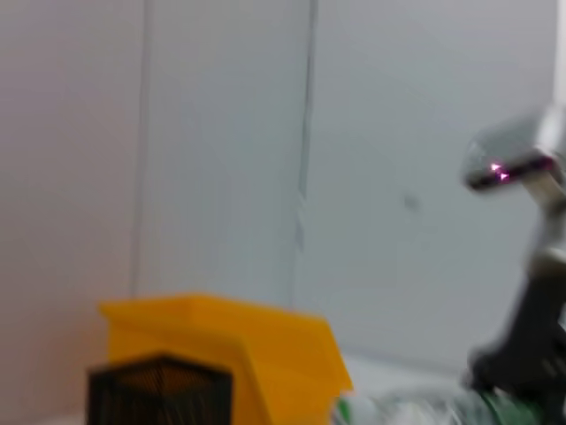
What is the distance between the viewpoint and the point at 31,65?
509 mm

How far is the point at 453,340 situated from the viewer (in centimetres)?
85.4

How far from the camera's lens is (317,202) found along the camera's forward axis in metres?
0.97

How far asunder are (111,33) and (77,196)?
0.18 metres

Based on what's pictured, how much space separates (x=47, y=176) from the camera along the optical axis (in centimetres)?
53.1

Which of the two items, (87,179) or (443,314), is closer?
(87,179)

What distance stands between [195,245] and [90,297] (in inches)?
7.09

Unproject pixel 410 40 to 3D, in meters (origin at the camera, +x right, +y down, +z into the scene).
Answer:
(0.224, -0.292, 0.908)

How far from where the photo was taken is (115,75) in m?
0.60

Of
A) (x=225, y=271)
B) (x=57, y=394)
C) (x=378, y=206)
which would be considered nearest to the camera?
(x=57, y=394)

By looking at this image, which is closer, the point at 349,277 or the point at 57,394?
the point at 57,394

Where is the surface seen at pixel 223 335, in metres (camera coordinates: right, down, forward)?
(-0.044, 0.099, 0.443)

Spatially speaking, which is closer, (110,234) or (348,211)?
(110,234)

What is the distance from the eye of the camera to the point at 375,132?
3.048ft

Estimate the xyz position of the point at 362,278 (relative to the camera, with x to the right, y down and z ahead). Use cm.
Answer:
(14.6, 11.0, 92.8)

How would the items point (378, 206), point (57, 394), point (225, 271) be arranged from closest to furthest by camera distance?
point (57, 394) < point (225, 271) < point (378, 206)

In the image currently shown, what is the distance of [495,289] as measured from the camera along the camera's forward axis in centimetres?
83.2

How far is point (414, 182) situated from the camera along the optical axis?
897mm

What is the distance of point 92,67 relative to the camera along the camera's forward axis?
0.57 metres

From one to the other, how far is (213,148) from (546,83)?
50.9 centimetres

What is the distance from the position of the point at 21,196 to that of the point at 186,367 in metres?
0.24

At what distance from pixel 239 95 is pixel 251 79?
4.4 centimetres

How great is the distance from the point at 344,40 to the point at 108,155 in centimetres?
53.0
